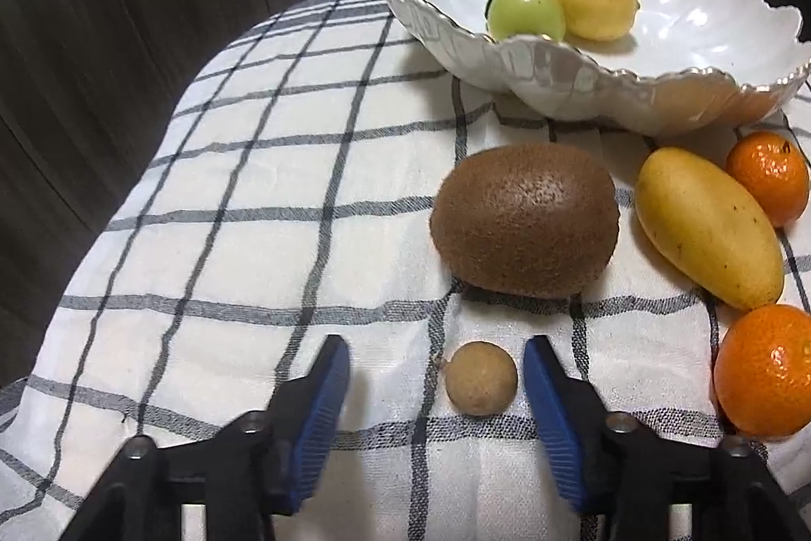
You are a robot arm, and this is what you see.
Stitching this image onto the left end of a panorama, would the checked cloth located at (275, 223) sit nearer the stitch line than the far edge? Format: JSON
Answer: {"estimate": "no"}
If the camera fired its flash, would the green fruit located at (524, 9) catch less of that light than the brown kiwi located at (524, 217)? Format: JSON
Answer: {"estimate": "yes"}
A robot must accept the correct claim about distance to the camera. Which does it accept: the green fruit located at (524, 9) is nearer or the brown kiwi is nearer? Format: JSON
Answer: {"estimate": "the brown kiwi is nearer"}
